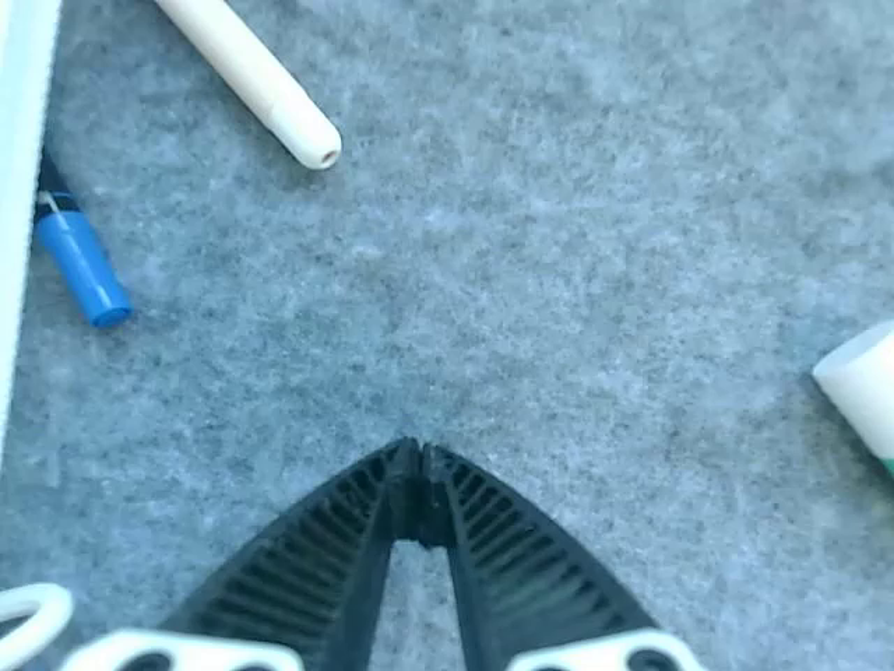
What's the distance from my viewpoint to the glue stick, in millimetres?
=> Roughly 127 millimeters.
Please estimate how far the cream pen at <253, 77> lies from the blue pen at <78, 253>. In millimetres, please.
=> Roughly 53 millimeters.
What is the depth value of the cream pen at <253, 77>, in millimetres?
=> Roughly 140 millimeters.
